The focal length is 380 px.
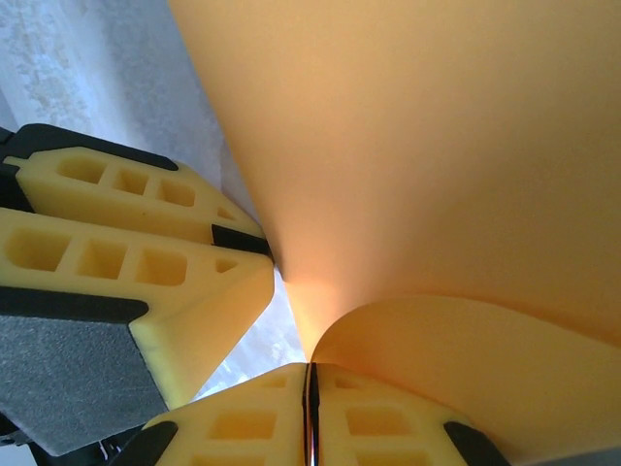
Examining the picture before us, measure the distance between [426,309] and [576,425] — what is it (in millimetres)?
25

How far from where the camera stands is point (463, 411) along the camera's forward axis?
64 millimetres

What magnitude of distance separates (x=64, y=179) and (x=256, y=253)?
4.9cm

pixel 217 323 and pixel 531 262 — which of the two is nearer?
pixel 531 262

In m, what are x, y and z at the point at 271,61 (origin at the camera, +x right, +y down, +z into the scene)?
(-0.008, -0.035, 0.076)

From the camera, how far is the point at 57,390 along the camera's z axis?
0.250ft

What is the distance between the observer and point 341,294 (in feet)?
0.29

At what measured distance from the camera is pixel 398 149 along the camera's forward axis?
0.06 m

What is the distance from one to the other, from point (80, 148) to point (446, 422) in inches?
4.23

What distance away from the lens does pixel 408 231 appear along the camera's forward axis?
2.62 inches

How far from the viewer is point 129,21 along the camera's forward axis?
12.0cm

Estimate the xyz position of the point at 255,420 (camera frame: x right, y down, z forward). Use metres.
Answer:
(-0.010, 0.034, 0.070)

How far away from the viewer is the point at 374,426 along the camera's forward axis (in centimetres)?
7.1

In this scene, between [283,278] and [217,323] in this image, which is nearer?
[217,323]

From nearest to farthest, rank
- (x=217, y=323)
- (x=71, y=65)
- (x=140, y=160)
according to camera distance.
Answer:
(x=217, y=323) → (x=140, y=160) → (x=71, y=65)

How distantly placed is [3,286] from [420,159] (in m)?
0.07

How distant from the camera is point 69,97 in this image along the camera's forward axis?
226 mm

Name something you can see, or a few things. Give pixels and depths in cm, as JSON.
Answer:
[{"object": "paper", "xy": [417, 146], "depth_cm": 5.8}]
